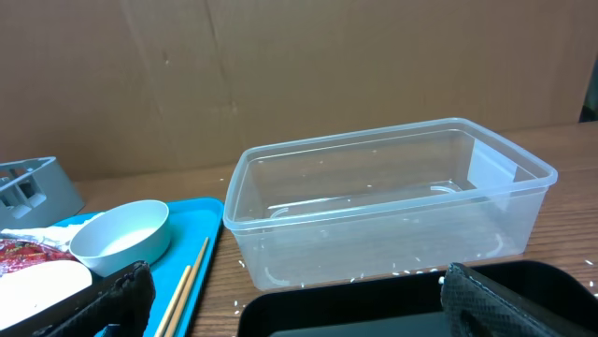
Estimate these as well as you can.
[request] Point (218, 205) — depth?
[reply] 48.0 cm or so.
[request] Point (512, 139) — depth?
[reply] 56.3 cm or so.
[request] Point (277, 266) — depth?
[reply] 31.0 cm or so.
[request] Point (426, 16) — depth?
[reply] 51.0 cm or so.
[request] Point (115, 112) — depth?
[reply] 61.4 cm or so.
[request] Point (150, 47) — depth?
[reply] 55.0 cm or so.
